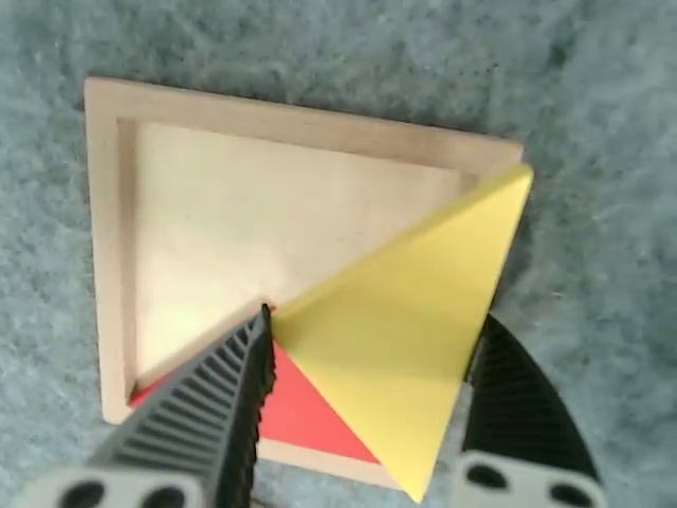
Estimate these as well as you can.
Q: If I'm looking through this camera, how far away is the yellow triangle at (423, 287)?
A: Approximately 0.114 metres.
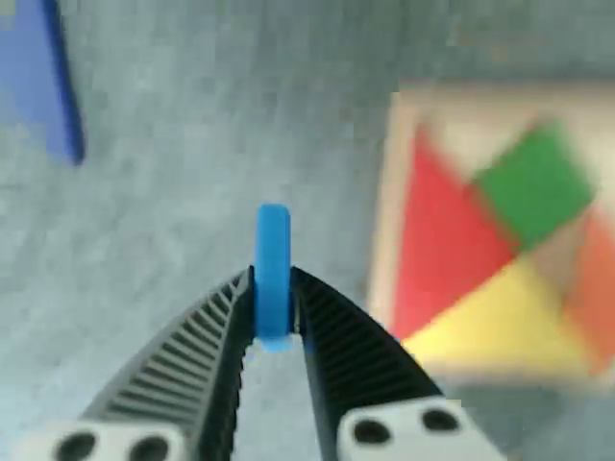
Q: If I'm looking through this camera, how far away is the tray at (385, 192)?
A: Approximately 0.182 metres.
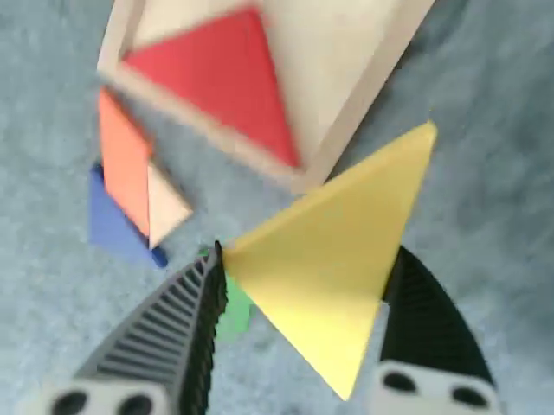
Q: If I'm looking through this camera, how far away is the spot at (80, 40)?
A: Approximately 0.192 metres.
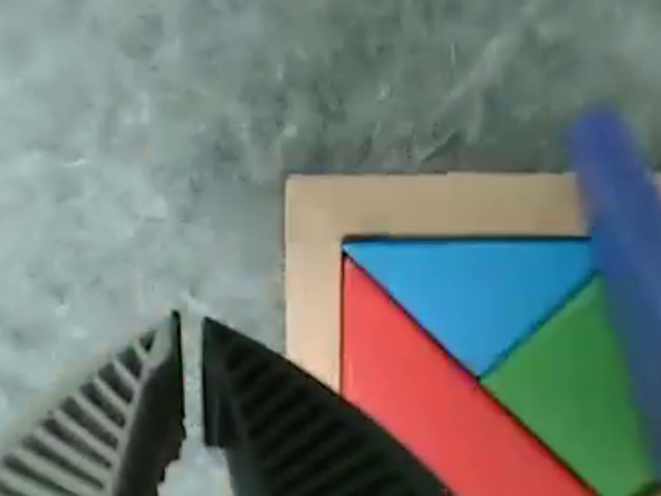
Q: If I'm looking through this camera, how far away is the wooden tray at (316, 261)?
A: Approximately 0.148 metres.
